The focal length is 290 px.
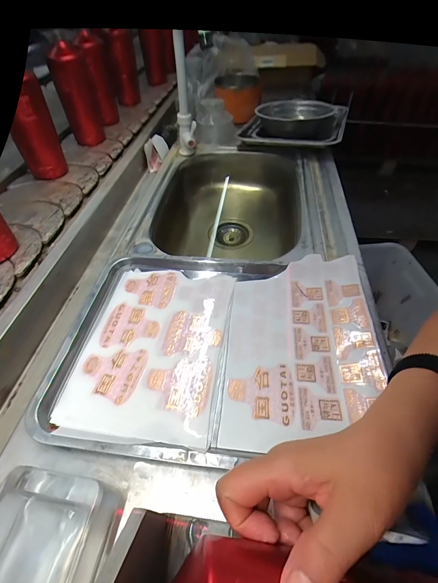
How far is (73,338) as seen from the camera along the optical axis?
38.4 centimetres

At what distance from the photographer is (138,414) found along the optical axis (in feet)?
1.045

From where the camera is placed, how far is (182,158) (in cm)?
74.7

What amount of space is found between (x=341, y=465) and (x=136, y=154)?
2.525 ft

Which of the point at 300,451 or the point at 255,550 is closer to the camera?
the point at 255,550

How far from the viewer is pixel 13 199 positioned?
586mm

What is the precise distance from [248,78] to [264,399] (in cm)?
110.1

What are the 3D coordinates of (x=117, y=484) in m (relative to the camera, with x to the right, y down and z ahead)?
(-0.099, 0.189, 0.282)

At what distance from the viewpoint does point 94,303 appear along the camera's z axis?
42.1cm

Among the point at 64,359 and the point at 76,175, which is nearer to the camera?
the point at 64,359

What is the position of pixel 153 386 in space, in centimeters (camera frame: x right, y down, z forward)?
(-7.7, 11.3, 34.2)

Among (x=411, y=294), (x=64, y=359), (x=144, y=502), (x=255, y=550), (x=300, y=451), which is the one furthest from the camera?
(x=411, y=294)

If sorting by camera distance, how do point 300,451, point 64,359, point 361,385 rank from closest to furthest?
point 300,451
point 361,385
point 64,359

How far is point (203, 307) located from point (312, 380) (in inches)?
6.89

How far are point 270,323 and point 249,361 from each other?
0.064m

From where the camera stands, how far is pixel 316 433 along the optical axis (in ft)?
0.981

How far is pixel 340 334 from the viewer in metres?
0.376

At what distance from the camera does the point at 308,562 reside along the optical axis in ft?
0.452

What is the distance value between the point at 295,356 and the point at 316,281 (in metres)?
0.132

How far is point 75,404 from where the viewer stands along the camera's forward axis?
33.0 cm

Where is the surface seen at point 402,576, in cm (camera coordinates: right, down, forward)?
(11.1, 17.2, 17.4)

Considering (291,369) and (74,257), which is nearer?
(291,369)

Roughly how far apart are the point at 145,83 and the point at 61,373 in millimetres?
1241
